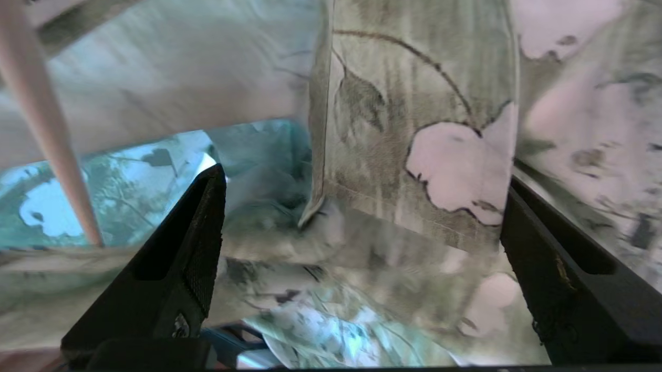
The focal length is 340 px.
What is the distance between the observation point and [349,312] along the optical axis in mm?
258

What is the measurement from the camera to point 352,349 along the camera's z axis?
290 mm

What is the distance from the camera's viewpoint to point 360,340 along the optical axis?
0.28 meters

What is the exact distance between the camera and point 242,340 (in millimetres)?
476

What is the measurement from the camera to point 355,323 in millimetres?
264

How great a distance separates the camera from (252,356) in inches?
17.69
